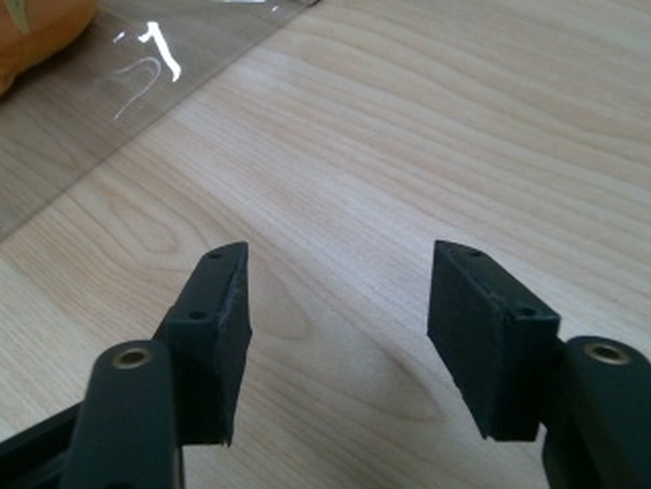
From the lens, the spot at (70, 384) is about 116 mm away.
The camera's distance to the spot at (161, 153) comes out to 158 mm.
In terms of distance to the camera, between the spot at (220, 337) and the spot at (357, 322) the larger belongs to the spot at (357, 322).
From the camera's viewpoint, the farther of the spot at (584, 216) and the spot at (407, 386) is the spot at (584, 216).
